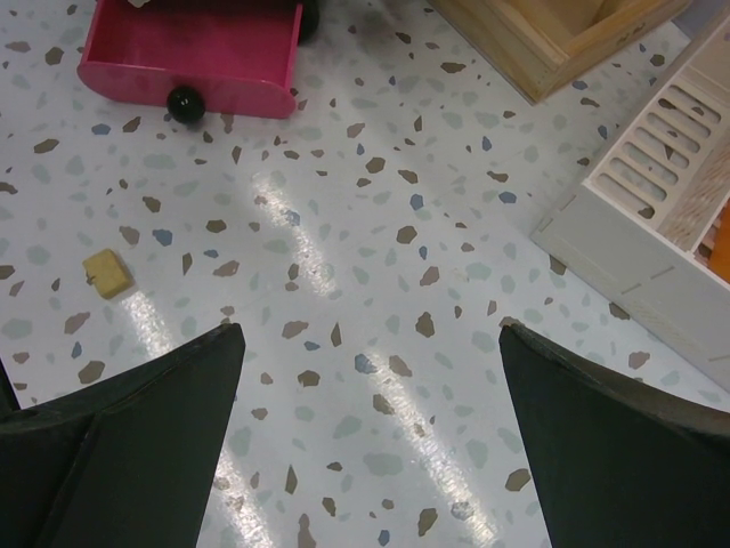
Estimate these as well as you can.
(1) Is the right half of the image free of the tan cube at (107, 273)?
Solution: yes
(2) If the two vertical halves of the frame changed places, would the tan cube at (107, 273) be found to the left of the centre line?
Solution: no
(3) Pulling a blind down over this picture from the top, which disappears first: the round black knob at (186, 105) or the tan cube at (107, 273)?
Solution: the round black knob
(4) Suppose the robot wants the round black knob to leave its view as fast as possible. Should it rotate the camera left or right?
Solution: right
